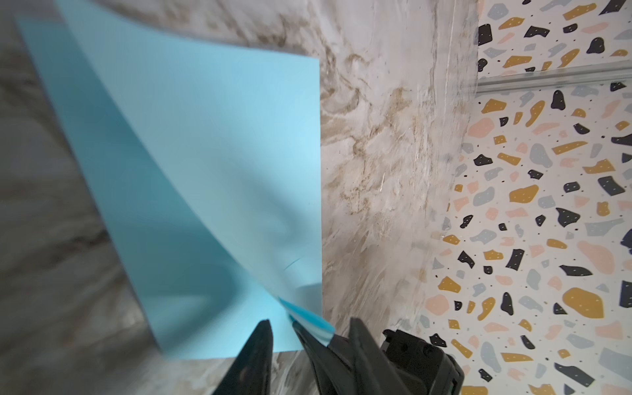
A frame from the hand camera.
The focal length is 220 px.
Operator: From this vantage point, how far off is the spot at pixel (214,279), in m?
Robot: 0.097 m.
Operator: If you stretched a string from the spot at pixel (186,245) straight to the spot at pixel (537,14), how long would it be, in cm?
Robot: 72.6 cm.
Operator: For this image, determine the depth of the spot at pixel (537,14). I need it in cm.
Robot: 44.9 cm.
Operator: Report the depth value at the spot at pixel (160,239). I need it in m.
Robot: 0.078 m.
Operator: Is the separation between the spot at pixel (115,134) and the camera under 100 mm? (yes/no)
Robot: Yes.
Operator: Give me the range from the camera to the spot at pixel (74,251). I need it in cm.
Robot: 6.2 cm.
